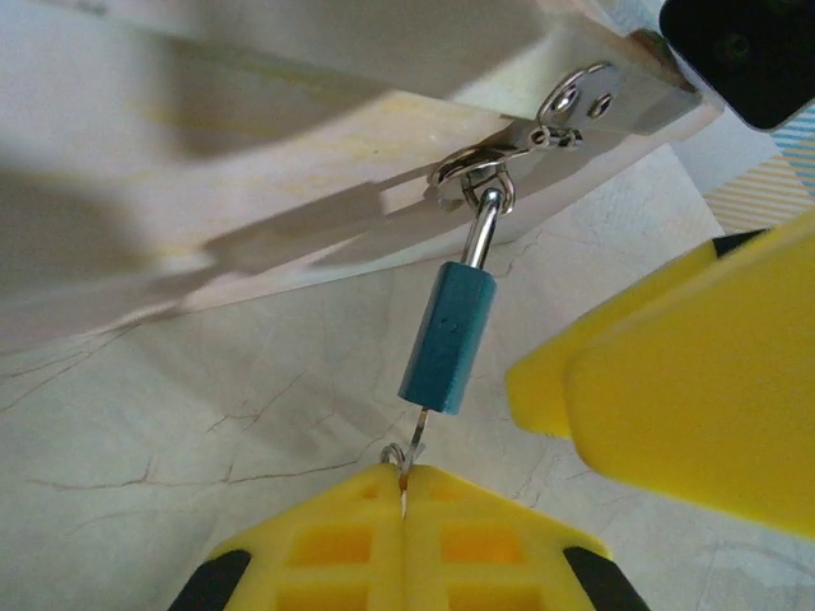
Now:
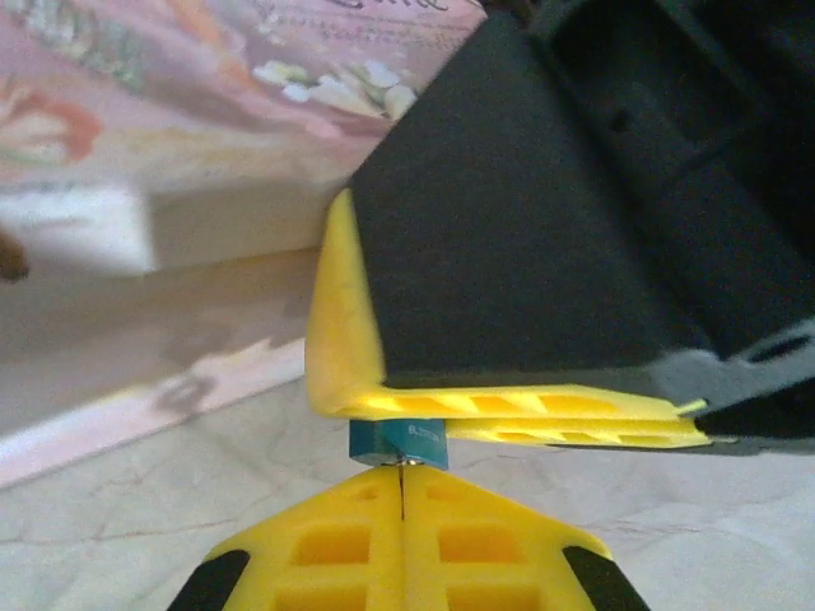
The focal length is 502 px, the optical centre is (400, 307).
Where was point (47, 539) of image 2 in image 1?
[175, 481]
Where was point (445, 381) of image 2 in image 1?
moved
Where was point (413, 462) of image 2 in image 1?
moved
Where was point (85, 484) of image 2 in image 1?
[203, 417]
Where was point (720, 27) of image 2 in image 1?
out of view
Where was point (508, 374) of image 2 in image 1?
moved
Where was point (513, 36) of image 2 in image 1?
moved
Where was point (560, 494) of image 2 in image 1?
hidden
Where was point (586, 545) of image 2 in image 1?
on the gripper
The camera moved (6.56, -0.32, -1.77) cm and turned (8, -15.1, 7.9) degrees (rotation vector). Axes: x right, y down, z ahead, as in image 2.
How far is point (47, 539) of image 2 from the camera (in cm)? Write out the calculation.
In image 1: (175, 481)
Lens distortion: small
Corrected for the turn = (175, 481) rotated by (-8, 15.1, -7.9) degrees = (341, 568)
Disparity in x = 341 - 47 = 294 px
Pixels from centre = 341 - 400 = -59 px
Depth = (focal length * move right - pixels from centre * move ahead) / disparity = (502 * 6.56 - (-59) * (-1.77)) / 294 = (3293.12 - 104.43) / 294 = 3188.69 / 294 = 10.8 cm
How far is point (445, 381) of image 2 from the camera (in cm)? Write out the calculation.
In image 1: it moved, so can't triangulate
Depth by eye ~ 6.2 cm
